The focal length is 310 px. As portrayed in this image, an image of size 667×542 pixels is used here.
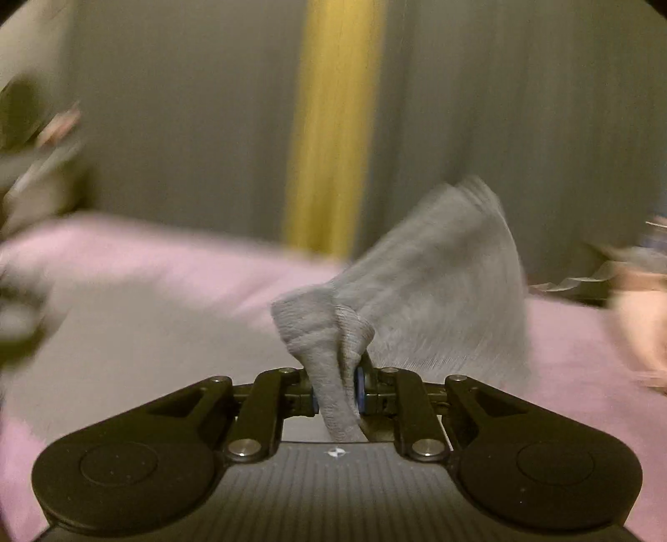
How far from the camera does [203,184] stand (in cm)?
119.7

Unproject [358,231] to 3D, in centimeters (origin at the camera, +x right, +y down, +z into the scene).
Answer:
(7.5, -20.6, 121.9)

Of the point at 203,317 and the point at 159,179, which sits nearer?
the point at 203,317

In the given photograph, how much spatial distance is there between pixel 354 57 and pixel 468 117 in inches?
19.17

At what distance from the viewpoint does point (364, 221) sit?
3.952 ft

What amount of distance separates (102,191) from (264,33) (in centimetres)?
115.6

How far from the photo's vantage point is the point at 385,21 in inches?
33.40

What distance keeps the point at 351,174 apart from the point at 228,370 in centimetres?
100.4

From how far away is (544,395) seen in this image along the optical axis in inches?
12.06

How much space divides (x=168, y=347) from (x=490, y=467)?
12.50 inches

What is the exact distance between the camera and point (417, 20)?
84.2 cm

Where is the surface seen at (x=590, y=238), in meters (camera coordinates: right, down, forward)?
(1.169, -0.212, 1.091)

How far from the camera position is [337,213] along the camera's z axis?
47.69 inches

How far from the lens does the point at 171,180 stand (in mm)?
1200

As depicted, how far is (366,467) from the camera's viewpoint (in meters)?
0.053

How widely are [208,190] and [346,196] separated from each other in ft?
1.931

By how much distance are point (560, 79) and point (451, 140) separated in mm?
630

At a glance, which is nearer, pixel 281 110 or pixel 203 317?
pixel 203 317

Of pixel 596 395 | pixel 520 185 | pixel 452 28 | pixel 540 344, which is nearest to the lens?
pixel 596 395

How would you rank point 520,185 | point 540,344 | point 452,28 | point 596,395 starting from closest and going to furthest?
1. point 596,395
2. point 540,344
3. point 452,28
4. point 520,185

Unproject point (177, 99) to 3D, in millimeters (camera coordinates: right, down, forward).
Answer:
(-691, -789, 1033)

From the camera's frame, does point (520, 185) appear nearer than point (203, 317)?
No

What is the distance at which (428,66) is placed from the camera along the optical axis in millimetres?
929
